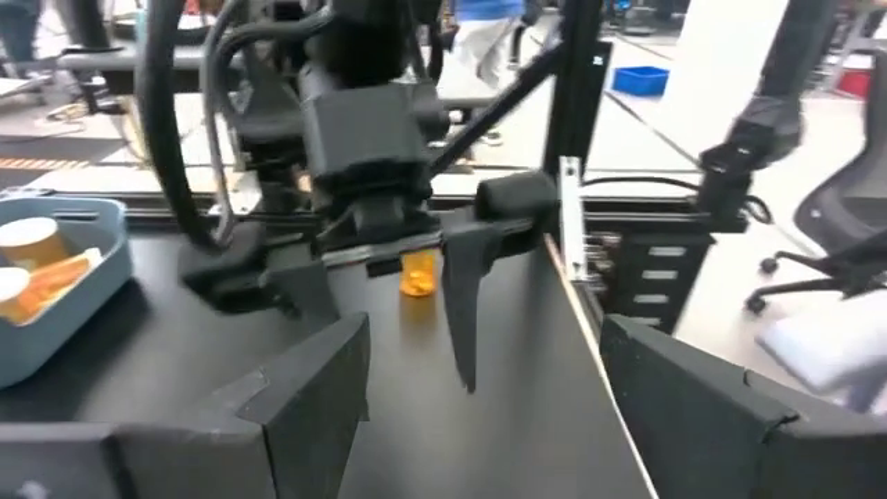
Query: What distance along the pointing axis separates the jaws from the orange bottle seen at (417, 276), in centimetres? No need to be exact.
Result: 34 cm
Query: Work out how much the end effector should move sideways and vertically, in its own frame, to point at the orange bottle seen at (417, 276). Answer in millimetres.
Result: left: 42 mm / down: 127 mm
